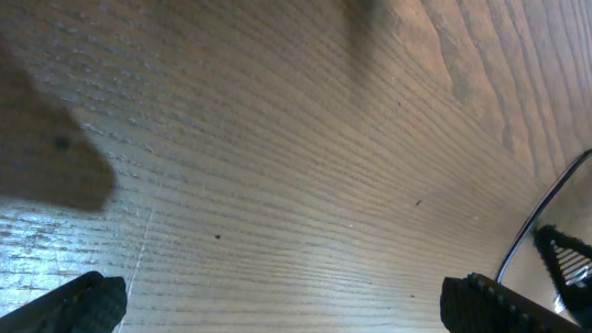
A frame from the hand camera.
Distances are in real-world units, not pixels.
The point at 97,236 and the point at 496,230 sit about 32.4 cm from each other.
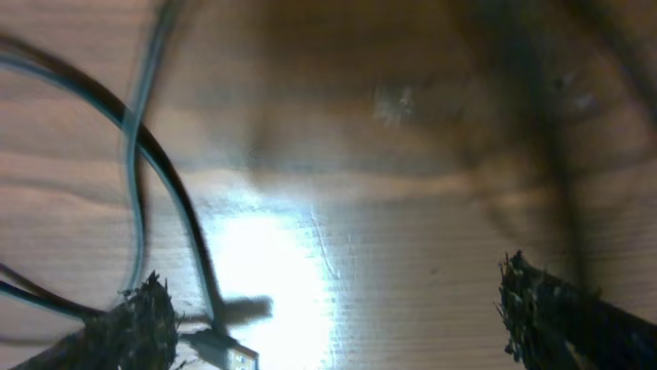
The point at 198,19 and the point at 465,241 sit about 13.9 cm from each other.
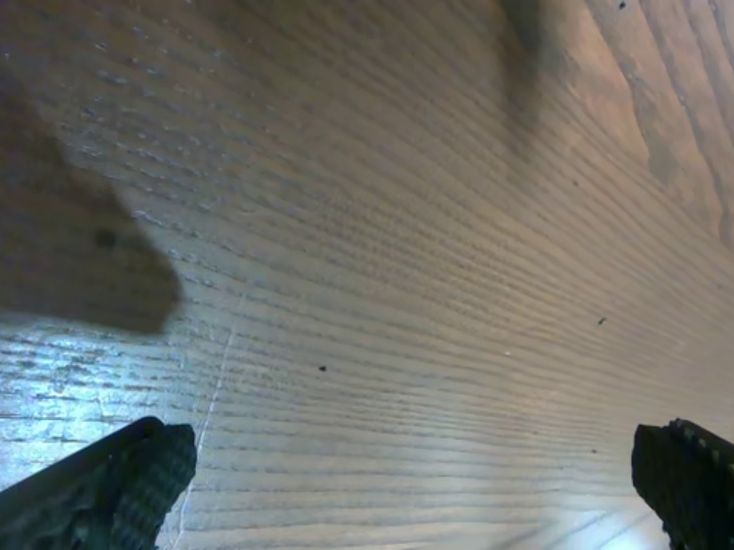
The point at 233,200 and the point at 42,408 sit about 5.8 cm from each other.
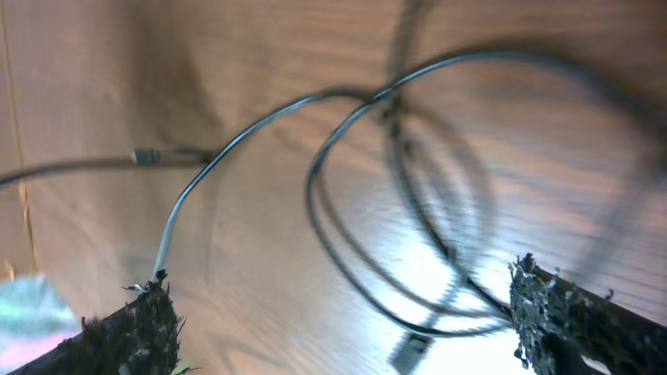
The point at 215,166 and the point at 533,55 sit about 24.4 cm from each other.
